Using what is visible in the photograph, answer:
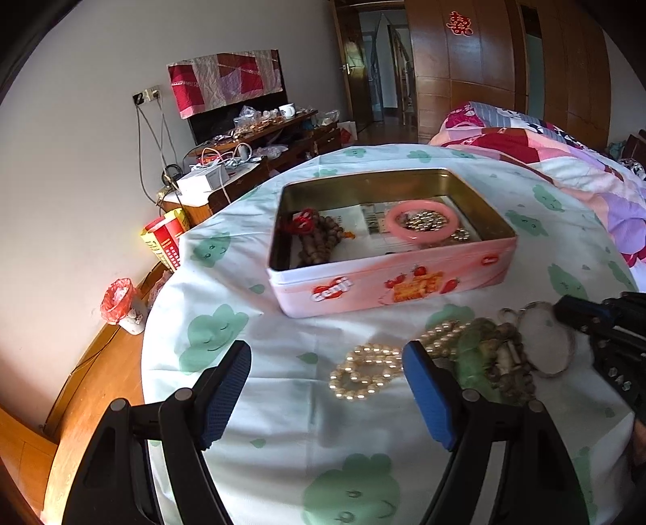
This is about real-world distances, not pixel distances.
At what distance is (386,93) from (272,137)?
3927mm

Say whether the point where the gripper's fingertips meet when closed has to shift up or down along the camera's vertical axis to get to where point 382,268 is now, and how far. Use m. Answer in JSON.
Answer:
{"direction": "up", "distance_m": 0.041}

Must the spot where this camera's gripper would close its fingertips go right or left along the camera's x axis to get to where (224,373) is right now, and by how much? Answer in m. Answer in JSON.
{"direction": "left", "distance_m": 0.038}

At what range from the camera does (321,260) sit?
188 mm

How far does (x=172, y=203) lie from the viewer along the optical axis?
109.9 centimetres

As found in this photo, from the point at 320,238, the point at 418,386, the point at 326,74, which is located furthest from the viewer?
the point at 326,74

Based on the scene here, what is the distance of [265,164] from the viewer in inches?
48.53

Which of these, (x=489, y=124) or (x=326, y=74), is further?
(x=326, y=74)

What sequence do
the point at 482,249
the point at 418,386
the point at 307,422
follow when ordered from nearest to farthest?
the point at 418,386 < the point at 307,422 < the point at 482,249

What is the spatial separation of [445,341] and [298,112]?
179.9 cm

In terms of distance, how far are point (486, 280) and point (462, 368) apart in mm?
99

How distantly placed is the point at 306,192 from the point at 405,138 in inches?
126.99

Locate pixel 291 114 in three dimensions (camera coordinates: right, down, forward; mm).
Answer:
(-216, -1033, 1306)

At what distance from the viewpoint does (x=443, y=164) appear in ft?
1.162

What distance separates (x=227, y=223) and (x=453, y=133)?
3.231ft

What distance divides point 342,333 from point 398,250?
0.333ft

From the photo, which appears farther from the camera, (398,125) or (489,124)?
(398,125)

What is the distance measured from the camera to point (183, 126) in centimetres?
107.7

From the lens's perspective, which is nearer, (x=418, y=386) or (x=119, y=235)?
(x=418, y=386)

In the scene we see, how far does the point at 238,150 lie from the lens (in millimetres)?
1097

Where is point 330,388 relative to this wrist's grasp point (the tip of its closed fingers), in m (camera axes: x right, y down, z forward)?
(0.003, 0.031, 0.008)

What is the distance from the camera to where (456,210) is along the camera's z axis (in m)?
0.256

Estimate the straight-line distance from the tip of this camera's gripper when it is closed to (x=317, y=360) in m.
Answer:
0.032

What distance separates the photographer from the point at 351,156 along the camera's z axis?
41.1cm

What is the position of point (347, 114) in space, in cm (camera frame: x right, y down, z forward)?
(28.5, -210.5, 267.5)

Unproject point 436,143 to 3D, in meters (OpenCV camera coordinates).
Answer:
(0.477, -0.576, 0.876)

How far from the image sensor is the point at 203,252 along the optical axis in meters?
0.250
